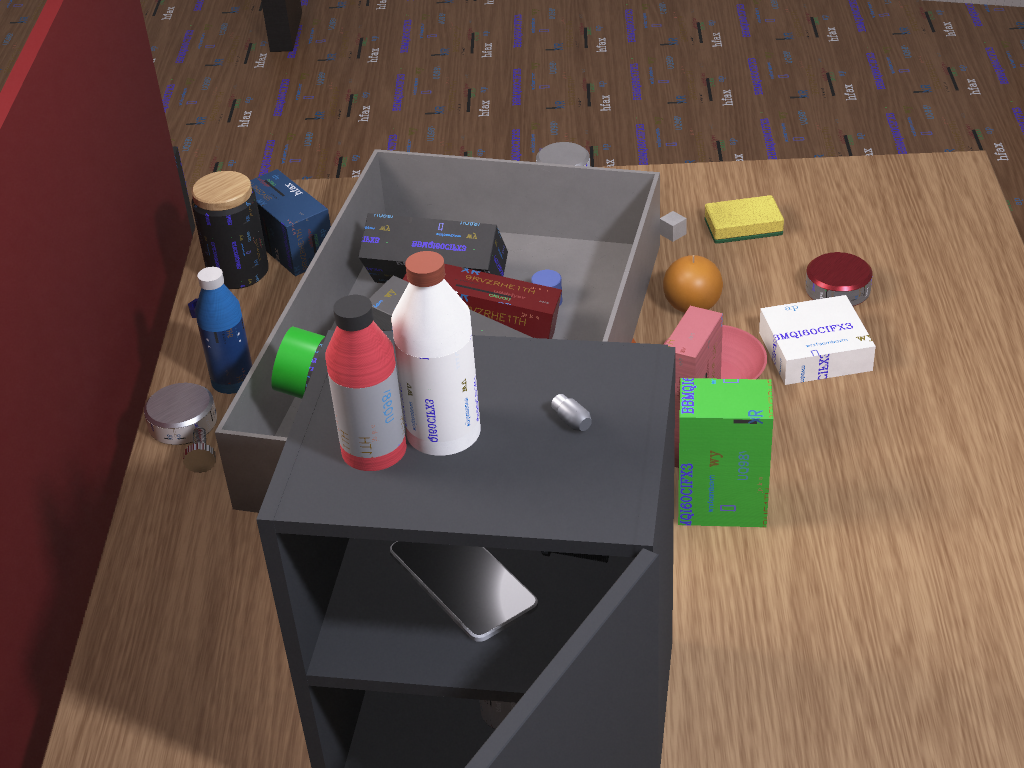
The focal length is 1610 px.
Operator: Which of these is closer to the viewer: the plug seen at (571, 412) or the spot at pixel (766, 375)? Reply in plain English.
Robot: The plug seen at (571, 412) is closest.
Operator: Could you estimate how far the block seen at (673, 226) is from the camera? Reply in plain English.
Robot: Roughly 221 cm.
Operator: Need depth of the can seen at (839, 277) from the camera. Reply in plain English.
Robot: That's 209 cm.
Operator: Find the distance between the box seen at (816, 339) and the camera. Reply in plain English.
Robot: Estimated at 198 cm.
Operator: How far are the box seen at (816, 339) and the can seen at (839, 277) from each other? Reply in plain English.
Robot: ~14 cm
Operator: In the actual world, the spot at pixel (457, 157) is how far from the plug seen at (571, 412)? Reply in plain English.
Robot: They're about 94 cm apart.
